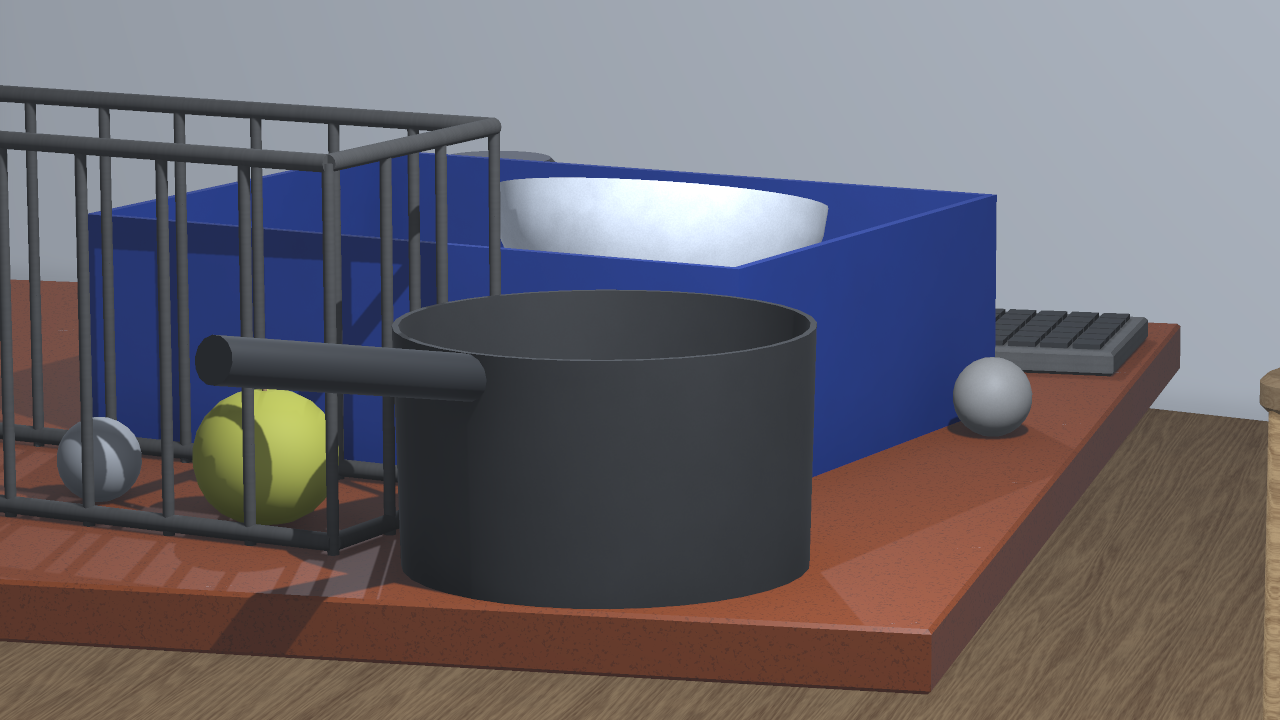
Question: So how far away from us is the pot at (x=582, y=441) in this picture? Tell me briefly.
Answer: 2.12 metres.

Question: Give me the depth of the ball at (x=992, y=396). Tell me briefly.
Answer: Close to 2.51 metres.

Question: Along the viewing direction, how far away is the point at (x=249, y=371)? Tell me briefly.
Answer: It's 2.01 metres away.

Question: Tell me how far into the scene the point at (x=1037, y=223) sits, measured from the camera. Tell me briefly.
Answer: Maybe 6.19 metres.

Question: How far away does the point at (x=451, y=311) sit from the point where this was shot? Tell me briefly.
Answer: Roughly 2.27 metres from the viewpoint.

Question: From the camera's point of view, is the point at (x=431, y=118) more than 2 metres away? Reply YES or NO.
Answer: YES

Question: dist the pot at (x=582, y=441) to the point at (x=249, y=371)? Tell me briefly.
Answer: Roughly 0.18 metres.

